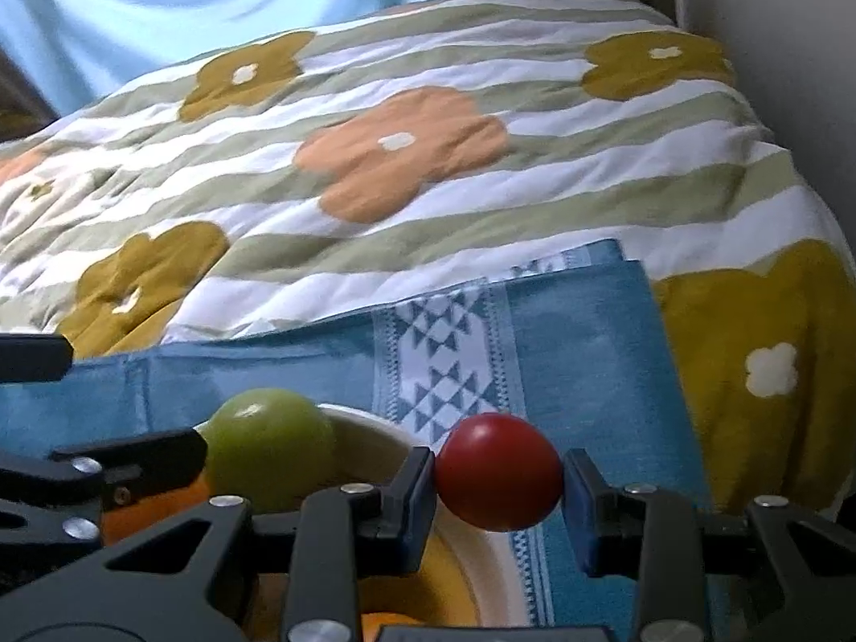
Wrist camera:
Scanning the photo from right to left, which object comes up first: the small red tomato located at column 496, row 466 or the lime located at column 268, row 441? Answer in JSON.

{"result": "the small red tomato"}

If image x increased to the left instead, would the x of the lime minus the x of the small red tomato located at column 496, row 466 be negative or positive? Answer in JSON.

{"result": "positive"}

